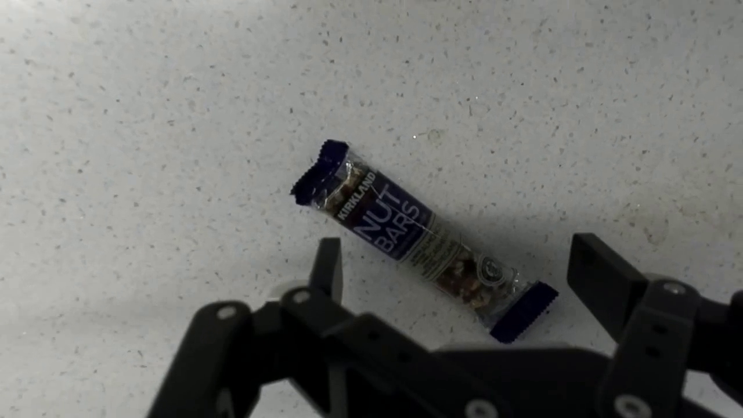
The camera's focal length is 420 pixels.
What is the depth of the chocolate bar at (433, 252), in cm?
24.8
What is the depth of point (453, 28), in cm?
22.8
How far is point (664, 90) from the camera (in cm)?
24.3
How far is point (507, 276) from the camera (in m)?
0.248
